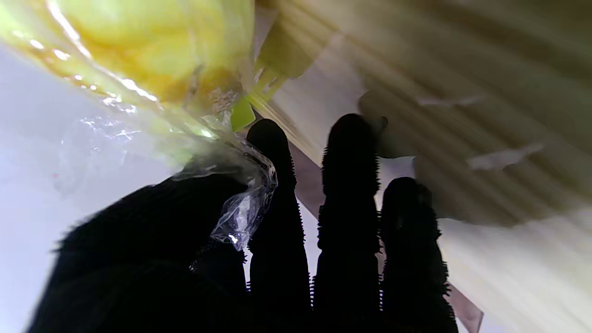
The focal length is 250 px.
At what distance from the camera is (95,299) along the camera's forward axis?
4.6cm
